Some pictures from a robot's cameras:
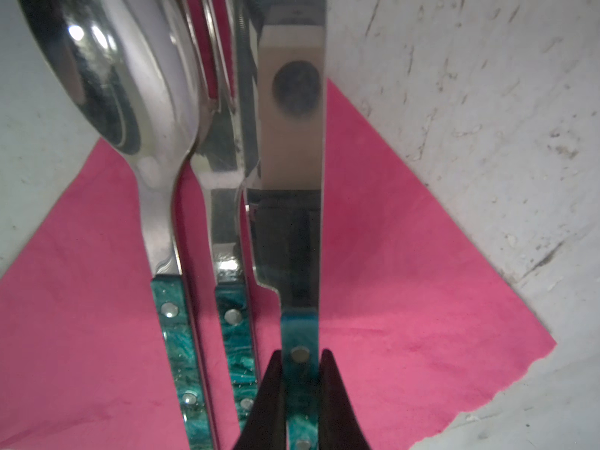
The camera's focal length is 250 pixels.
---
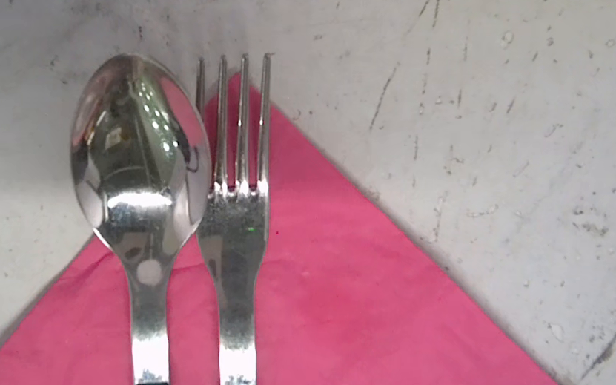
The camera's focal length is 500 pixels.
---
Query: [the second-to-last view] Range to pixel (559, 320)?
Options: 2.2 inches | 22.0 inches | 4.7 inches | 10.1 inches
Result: 4.7 inches
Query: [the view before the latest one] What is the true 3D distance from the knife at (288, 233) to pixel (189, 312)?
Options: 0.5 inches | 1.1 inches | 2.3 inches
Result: 2.3 inches
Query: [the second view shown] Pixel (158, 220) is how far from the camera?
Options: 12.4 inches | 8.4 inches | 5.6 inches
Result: 5.6 inches
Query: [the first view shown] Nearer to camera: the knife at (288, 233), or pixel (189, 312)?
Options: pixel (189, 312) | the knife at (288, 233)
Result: the knife at (288, 233)
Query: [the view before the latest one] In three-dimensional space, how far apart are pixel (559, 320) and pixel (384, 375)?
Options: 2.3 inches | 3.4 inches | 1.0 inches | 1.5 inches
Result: 3.4 inches
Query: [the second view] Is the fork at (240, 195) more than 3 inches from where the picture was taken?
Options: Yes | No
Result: Yes
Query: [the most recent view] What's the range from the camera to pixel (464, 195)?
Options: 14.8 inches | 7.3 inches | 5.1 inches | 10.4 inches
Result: 7.3 inches
